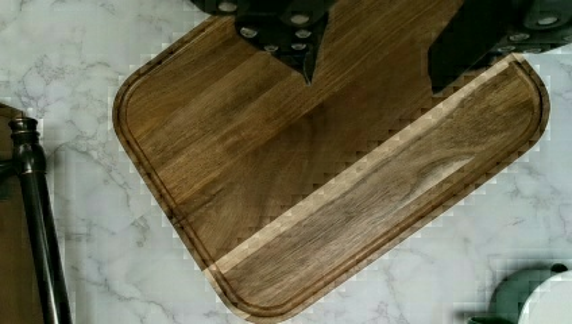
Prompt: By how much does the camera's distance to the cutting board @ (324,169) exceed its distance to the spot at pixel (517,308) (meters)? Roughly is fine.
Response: 0.07m

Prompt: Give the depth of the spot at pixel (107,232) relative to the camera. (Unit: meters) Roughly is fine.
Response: 0.46m

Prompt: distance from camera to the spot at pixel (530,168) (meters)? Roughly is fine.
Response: 0.42m

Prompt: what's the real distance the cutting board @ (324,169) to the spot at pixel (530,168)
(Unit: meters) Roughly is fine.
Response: 0.21m

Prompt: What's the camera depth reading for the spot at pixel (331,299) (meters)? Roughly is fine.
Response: 0.43m

